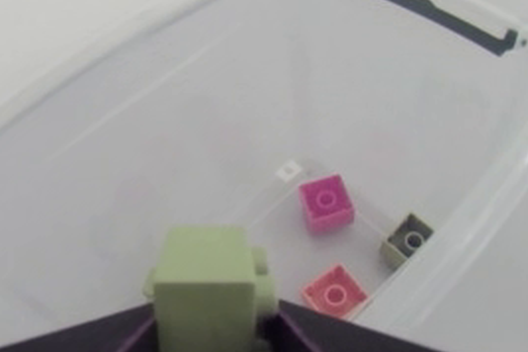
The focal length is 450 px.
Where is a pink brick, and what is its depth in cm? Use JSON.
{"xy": [325, 196], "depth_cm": 30.8}
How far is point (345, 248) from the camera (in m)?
0.306
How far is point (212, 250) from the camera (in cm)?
9.9
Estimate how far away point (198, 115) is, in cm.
27.0
